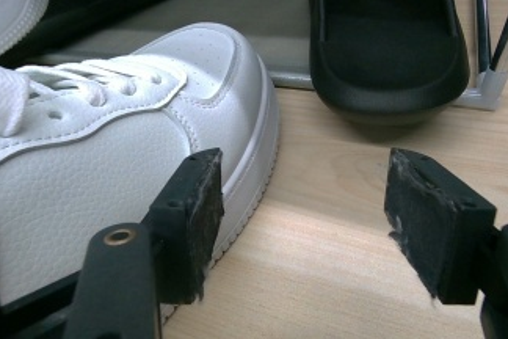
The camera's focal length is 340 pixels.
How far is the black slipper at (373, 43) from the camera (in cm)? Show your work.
Actual span ≈ 8.9 cm
Endpoints: (311, 43), (464, 43)
Span in the image = 464 − 311 = 153 px
Depth = focal length × actual span ÷ span in the image = 340 × 8.9 ÷ 153 = 19.8 cm
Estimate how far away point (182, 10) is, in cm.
37.3
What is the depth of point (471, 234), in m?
0.069
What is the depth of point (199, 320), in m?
0.142
